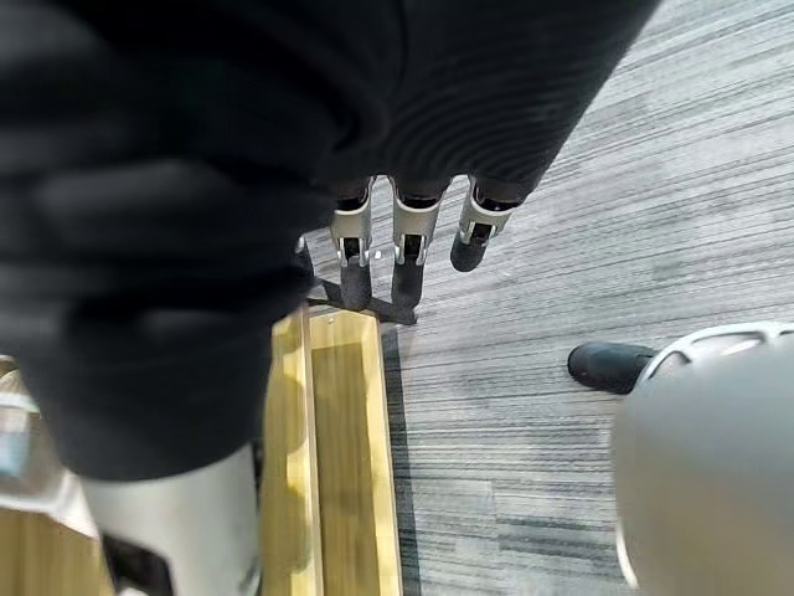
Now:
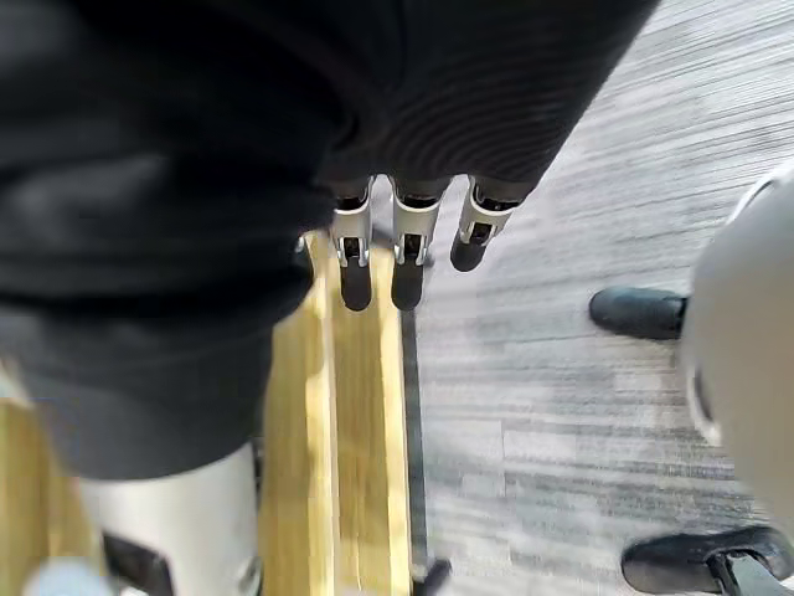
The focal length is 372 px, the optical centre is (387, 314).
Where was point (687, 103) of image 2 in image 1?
[646, 169]
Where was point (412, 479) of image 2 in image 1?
[403, 546]
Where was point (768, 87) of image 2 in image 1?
[723, 153]
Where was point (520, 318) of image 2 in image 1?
[503, 374]
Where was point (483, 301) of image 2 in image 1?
[466, 356]
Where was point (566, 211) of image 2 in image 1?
[540, 270]
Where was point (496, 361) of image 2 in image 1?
[483, 418]
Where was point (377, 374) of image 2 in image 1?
[363, 435]
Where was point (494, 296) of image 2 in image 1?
[477, 351]
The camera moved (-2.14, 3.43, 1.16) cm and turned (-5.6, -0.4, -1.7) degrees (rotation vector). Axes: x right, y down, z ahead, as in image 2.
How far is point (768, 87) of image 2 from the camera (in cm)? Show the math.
In image 1: (723, 153)
Lens distortion: too large to triangulate
Estimated depth ≈ 42.3 cm
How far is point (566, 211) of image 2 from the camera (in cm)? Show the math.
In image 1: (540, 270)
Lens distortion: small
Corrected for the turn = (540, 270) rotated by (5.6, 0.4, 1.7) degrees = (547, 237)
Parallax in y = 237 - 211 = 26 px
Pixels from centre = 237 - 314 = -77 px
Depth = (focal length · move down - pixels from centre · move ahead) / parallax = (372 · 3.43 - (-77) · 1.16) / 26 = (1275.96 - (-89.32)) / 26 = 1365.28 / 26 = 52.5 cm
